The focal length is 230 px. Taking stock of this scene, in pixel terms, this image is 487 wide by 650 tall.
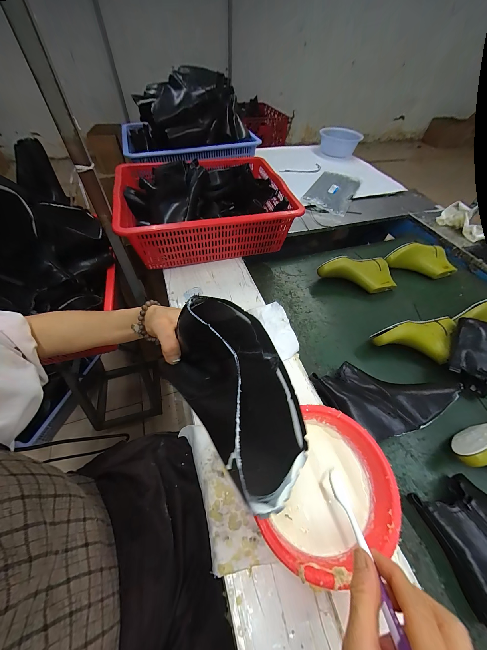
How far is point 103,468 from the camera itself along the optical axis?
378 millimetres

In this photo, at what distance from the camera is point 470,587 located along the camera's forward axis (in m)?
0.30

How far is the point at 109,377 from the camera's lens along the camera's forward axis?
47.67 inches

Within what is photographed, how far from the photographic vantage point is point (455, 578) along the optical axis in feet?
1.08

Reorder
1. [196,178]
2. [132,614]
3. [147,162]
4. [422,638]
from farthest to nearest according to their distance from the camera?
[147,162] > [196,178] > [132,614] > [422,638]

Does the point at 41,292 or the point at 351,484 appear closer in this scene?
the point at 351,484

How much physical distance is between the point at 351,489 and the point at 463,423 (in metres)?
0.32

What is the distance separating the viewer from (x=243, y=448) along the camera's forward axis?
9.58 inches

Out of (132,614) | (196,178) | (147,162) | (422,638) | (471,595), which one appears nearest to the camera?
(422,638)

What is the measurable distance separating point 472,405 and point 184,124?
1089 millimetres

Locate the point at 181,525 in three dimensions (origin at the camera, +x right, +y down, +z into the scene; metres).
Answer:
(-0.103, 0.333, 0.375)

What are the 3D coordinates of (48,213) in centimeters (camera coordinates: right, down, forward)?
(-41.0, -23.4, 47.2)

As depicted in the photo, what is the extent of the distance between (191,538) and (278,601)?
15.3 cm

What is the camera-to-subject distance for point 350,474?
344mm

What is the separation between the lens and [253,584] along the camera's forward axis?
0.29 m

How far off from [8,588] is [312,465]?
1.088ft

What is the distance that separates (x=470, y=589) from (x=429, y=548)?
0.161 feet

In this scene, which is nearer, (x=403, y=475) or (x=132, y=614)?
(x=132, y=614)

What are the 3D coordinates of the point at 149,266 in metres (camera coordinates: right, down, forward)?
(-0.261, -0.161, 0.623)

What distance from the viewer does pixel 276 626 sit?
10.85 inches

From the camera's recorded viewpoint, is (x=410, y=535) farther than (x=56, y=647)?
Yes

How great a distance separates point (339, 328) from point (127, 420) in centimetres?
105.4

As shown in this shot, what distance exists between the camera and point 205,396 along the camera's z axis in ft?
0.77
